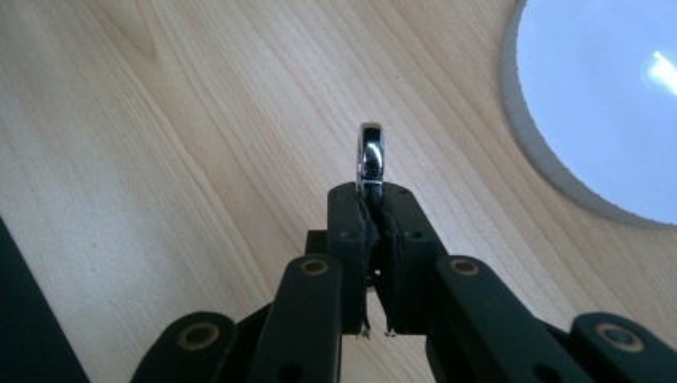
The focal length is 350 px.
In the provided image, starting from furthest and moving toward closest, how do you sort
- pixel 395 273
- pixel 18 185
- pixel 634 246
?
pixel 634 246
pixel 18 185
pixel 395 273

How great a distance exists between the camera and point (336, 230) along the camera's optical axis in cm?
8.2

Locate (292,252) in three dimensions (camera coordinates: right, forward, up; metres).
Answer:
(-0.022, 0.171, -0.031)

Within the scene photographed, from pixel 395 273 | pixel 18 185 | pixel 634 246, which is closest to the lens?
pixel 395 273

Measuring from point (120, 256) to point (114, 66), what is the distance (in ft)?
0.324

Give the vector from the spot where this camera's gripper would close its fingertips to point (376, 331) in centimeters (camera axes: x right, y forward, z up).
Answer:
(1.0, 5.6, -6.1)

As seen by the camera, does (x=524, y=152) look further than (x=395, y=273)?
Yes

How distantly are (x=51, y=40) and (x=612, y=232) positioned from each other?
1.036 ft

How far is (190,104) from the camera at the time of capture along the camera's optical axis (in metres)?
0.180

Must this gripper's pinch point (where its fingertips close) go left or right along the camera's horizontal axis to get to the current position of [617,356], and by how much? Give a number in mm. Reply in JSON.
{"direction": "right", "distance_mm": 33}

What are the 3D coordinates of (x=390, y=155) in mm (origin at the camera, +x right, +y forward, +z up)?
(28, 184, 19)

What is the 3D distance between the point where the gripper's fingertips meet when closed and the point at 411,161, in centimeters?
8.1

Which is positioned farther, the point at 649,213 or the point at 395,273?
the point at 649,213

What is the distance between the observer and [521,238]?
18.3 cm

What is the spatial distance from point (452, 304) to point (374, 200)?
0.132 feet

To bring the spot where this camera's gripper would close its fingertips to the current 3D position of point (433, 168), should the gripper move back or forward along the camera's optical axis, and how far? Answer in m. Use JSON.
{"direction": "forward", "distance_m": 0.073}

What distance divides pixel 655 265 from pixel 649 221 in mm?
29

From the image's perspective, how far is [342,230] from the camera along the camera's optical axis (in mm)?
82

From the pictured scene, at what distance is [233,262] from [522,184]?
6.18 inches

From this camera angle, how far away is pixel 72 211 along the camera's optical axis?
16.6cm

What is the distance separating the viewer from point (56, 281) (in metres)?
0.160

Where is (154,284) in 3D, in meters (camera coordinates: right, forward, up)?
(-0.087, 0.163, -0.044)

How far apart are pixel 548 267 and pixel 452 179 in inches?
2.67

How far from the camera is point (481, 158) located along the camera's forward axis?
0.188 meters

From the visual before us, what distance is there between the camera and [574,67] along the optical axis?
189 millimetres

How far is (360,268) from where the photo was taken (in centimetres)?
7.9
